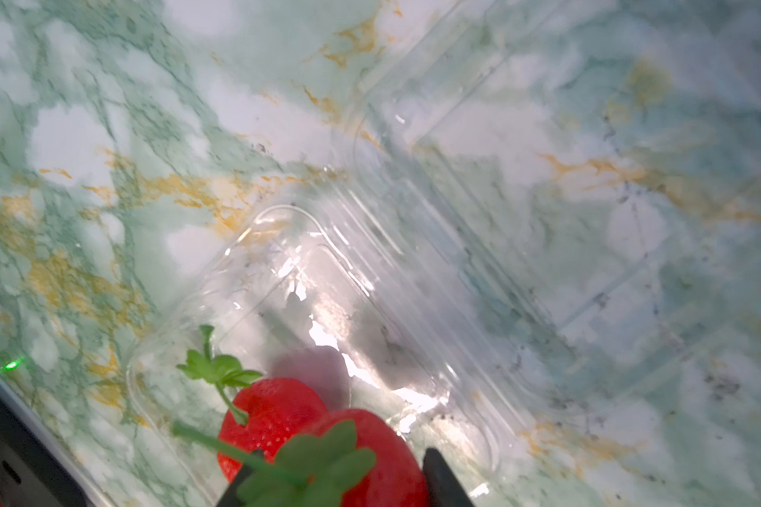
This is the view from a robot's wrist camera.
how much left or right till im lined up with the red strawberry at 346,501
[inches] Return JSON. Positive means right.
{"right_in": 0.1}
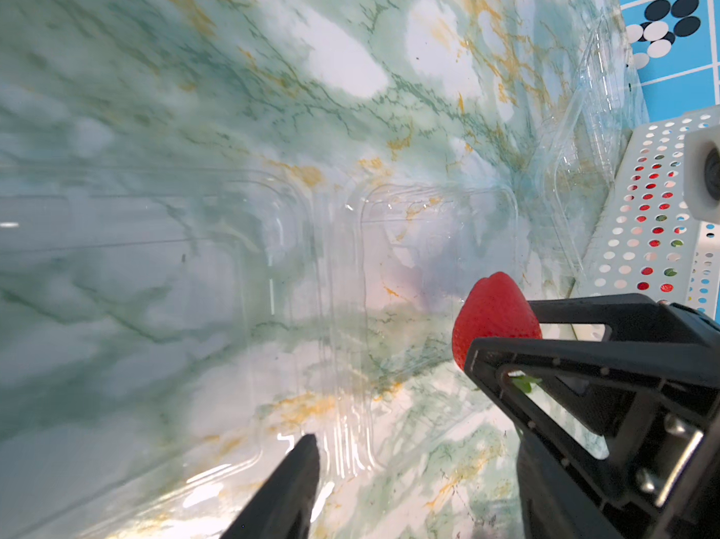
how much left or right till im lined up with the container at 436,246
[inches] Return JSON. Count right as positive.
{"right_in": 0.5}
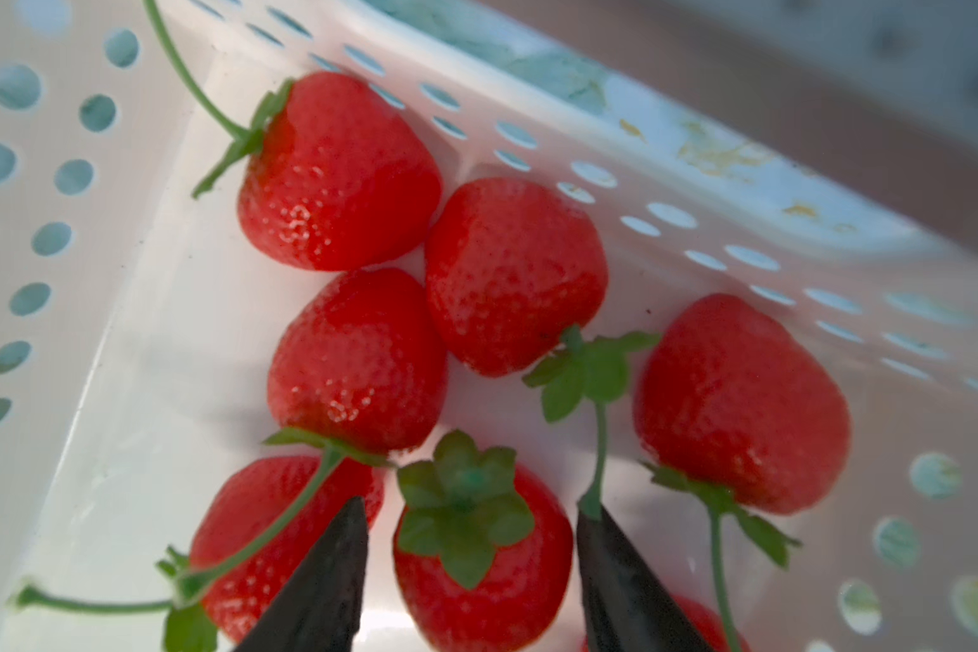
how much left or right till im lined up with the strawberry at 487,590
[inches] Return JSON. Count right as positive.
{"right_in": 0.2}
